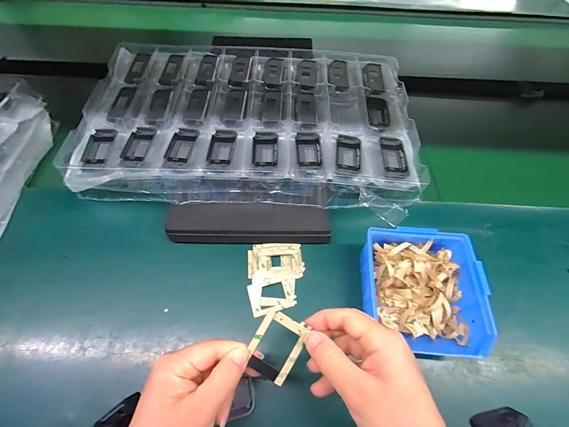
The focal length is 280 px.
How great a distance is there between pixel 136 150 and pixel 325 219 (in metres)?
0.291

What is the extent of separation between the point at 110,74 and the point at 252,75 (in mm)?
242

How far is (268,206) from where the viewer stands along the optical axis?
1.269ft

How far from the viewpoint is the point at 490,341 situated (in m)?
0.283

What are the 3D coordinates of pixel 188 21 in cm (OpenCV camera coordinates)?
(-31.0, -62.2, 90.1)

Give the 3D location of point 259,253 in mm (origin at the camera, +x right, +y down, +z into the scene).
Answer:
(-34, 54, 380)

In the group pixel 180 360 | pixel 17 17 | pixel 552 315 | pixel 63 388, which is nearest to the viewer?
pixel 180 360

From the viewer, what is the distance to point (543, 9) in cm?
89.6

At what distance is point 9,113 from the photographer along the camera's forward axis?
42.8 centimetres

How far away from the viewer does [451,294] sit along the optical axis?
1.064ft

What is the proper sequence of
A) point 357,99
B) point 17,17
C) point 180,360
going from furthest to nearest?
point 17,17, point 357,99, point 180,360

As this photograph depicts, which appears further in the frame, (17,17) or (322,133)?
(17,17)

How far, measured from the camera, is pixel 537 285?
1.225 ft

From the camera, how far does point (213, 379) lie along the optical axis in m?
0.213

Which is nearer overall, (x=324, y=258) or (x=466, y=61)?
(x=324, y=258)

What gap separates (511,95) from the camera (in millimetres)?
605

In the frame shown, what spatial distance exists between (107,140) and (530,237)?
648 millimetres

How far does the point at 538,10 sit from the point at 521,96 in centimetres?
61.6

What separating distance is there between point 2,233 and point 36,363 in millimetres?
198

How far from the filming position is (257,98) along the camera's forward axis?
1.544 feet

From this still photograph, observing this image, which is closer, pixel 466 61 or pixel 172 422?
pixel 172 422

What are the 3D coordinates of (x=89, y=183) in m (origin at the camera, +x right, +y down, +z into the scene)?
(-0.271, -0.042, 0.388)

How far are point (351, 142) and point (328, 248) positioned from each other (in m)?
0.162
